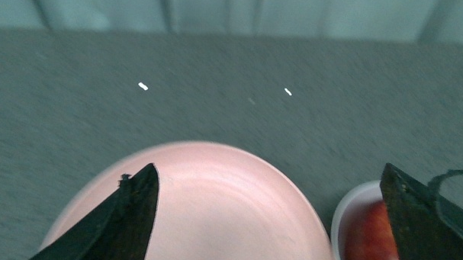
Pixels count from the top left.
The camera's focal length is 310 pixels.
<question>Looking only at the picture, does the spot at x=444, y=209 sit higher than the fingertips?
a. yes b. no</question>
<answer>b</answer>
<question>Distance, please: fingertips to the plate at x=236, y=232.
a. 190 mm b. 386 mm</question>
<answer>a</answer>
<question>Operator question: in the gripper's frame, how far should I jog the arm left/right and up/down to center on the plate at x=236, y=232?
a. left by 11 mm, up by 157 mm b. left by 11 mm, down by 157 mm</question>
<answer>b</answer>
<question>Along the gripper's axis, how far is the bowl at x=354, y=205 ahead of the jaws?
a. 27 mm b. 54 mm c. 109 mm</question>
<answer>c</answer>
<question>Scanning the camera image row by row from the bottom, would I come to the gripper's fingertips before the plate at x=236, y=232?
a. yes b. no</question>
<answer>b</answer>
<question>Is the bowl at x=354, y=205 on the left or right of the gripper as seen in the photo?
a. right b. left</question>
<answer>a</answer>
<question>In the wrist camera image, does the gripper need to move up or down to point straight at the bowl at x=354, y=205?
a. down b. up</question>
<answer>a</answer>
